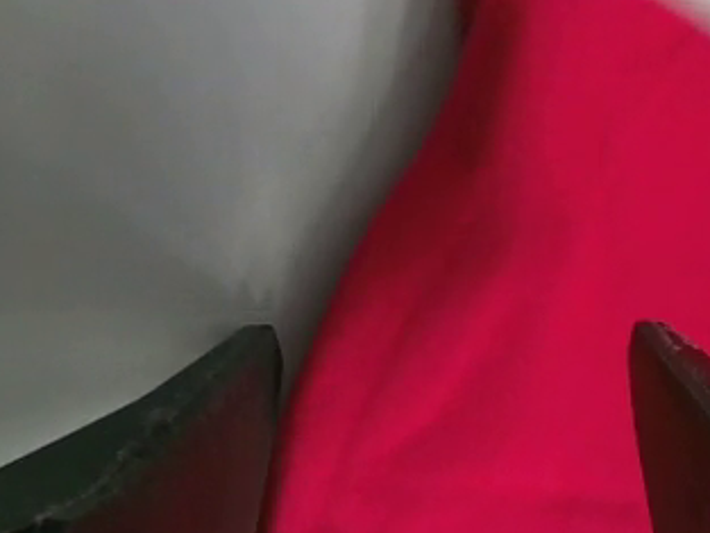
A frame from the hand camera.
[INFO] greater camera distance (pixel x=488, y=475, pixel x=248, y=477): Pixel x=488, y=475.
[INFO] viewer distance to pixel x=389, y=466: 6.5 inches.
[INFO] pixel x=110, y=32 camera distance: 5.1 inches.
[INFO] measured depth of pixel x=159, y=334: 5.8 inches.
